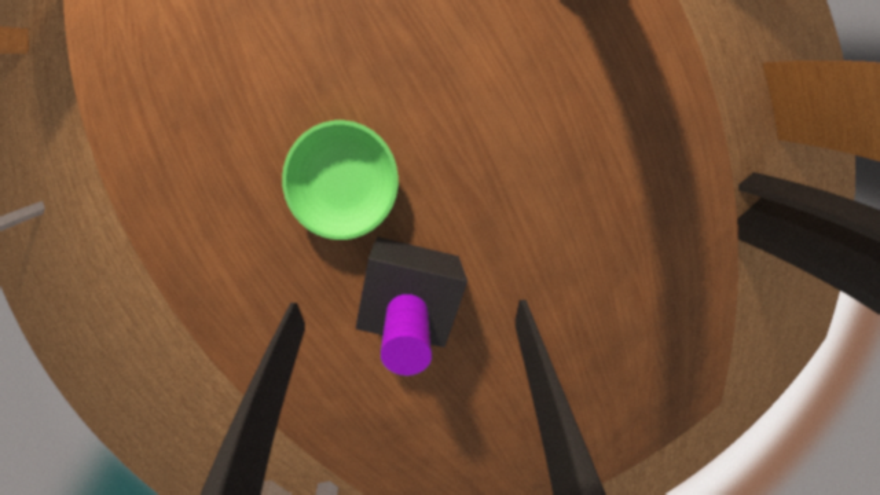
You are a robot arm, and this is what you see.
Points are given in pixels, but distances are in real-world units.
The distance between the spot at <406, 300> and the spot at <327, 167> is 119 millimetres.
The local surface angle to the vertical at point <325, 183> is 90 degrees.
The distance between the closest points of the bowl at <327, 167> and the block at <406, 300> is 10 millimetres.
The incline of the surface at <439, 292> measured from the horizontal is 0 degrees.
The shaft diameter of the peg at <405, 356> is 29 millimetres.
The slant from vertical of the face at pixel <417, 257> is 0 degrees.
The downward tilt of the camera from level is 71 degrees.
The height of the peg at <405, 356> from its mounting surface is 51 millimetres.
